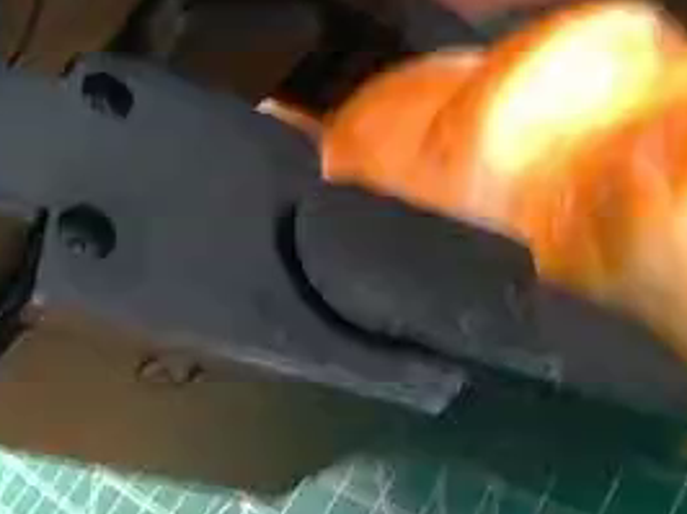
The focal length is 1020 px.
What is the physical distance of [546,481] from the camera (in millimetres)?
146

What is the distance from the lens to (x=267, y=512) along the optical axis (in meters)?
0.18

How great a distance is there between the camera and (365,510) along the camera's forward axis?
0.17m

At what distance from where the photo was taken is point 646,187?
0.10m

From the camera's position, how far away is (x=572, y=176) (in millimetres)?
107
